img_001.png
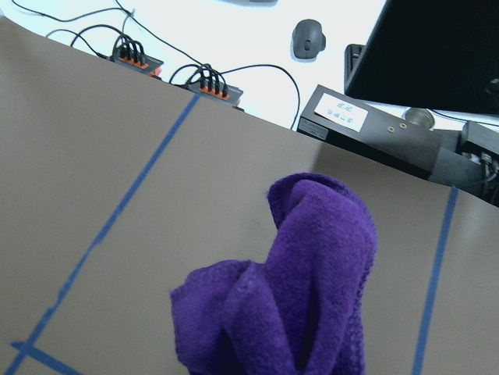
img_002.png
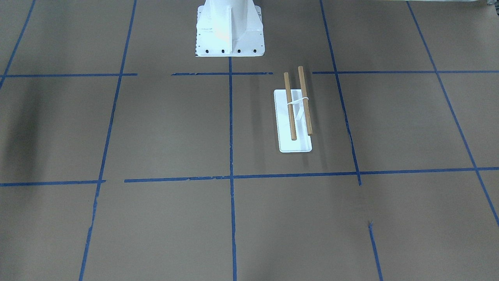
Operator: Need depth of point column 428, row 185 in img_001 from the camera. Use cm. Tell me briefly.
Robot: About 50.5 cm.
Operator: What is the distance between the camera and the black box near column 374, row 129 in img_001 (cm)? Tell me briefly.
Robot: Around 59.5 cm.
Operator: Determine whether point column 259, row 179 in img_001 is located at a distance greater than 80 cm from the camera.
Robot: no
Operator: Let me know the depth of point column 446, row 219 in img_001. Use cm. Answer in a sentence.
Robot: That's 48.2 cm.
